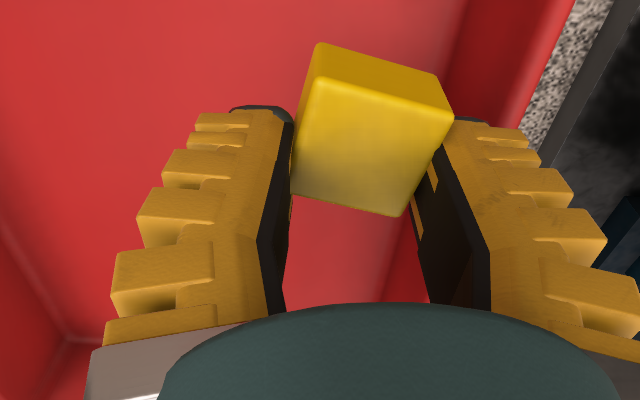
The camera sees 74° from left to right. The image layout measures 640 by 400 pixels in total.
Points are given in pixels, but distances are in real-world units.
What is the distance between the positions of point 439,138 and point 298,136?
1.35 inches

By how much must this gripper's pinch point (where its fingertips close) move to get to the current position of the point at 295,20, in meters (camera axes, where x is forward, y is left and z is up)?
(0.072, 0.021, 0.075)

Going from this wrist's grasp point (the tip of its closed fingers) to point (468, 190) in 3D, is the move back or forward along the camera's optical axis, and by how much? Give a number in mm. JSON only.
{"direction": "back", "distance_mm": 25}

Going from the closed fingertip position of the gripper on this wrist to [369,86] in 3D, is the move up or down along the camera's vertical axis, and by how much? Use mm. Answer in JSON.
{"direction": "up", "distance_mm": 21}

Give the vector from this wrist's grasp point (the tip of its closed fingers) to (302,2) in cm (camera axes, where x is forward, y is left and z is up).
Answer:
(6.7, 1.7, 8.0)

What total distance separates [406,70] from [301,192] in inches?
1.67

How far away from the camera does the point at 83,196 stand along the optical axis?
0.27 meters

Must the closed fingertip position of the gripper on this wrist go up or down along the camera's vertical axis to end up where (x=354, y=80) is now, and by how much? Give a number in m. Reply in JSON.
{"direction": "up", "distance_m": 0.022}

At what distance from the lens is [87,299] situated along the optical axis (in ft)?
1.12

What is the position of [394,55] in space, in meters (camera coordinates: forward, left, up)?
(0.199, -0.035, 0.067)

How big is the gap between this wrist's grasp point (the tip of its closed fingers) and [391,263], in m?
0.18

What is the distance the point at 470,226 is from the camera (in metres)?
0.09

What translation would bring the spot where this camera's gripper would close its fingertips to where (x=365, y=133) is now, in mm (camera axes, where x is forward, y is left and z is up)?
(-15, -1, 11)

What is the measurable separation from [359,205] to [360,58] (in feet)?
0.13

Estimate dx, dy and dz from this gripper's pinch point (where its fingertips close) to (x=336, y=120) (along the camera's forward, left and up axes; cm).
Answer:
(-1.7, 0.6, 1.4)

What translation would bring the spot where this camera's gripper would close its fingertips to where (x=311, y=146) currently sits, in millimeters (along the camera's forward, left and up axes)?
(-12, 12, 8)

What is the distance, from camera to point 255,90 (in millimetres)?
214

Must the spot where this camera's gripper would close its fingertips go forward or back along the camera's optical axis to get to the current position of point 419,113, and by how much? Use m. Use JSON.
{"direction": "back", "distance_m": 0.018}

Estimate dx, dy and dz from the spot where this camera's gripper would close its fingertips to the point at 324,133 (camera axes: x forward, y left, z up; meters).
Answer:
(-0.015, 0.009, 0.011)

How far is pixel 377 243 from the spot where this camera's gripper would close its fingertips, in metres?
0.17
